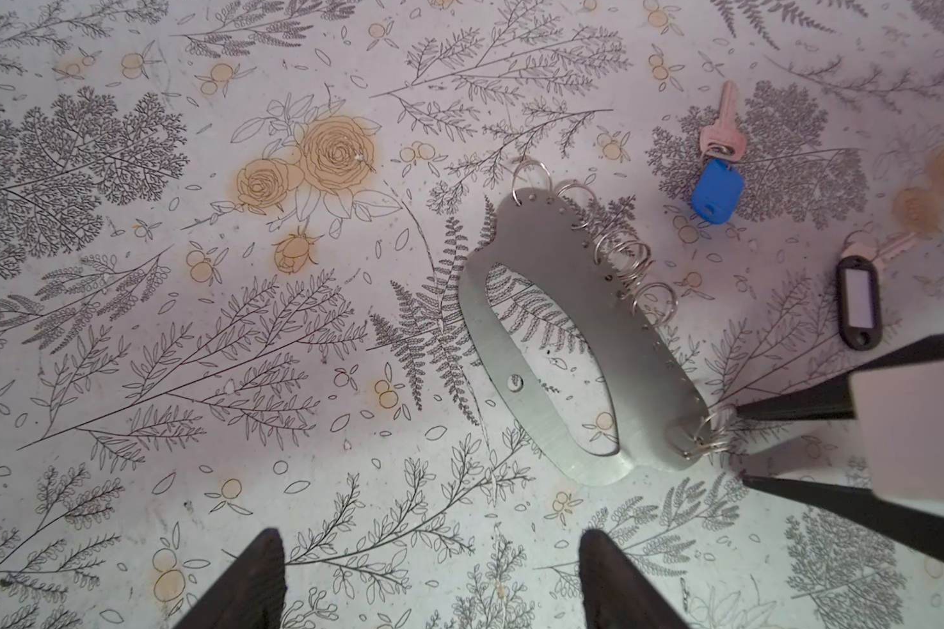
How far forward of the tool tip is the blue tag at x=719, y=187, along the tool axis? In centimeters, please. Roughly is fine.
approx. 17 cm
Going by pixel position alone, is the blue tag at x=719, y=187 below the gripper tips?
no
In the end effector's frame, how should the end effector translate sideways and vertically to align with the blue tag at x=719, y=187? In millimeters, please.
158 mm to the right, 37 mm up
